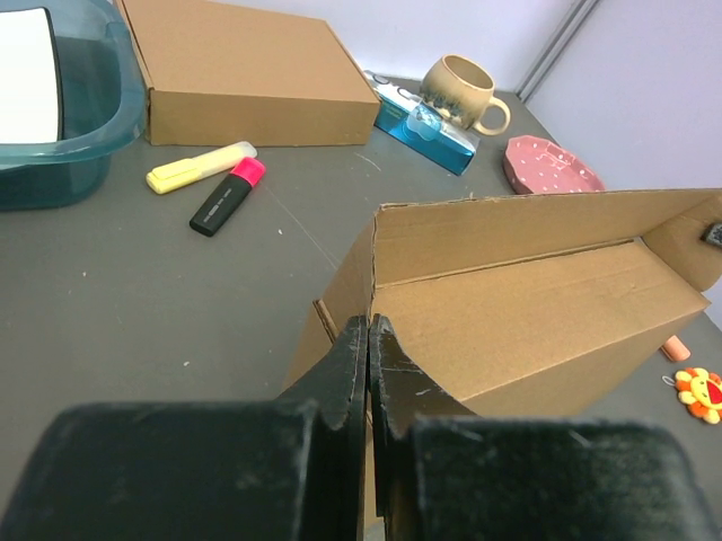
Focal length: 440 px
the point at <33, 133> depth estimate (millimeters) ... 327
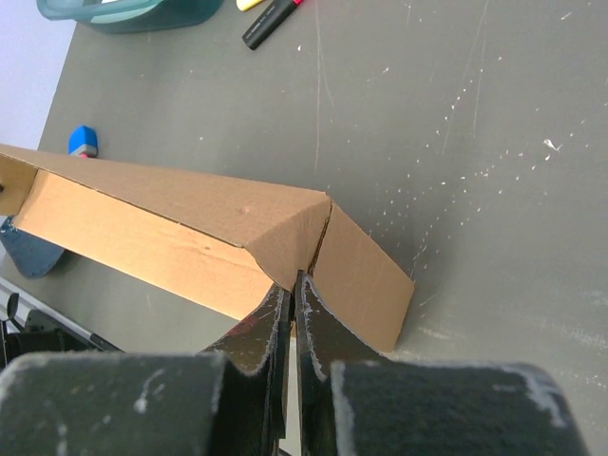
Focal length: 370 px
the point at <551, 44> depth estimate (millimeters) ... 292
